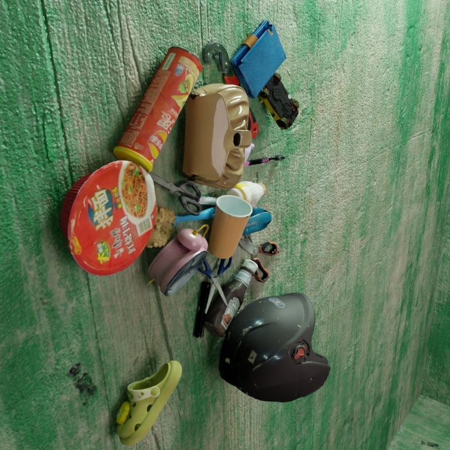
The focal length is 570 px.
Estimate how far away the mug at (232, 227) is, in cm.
123.0
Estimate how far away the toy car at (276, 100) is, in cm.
130.6
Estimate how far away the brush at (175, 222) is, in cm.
114.3
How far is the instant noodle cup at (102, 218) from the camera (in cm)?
94.5
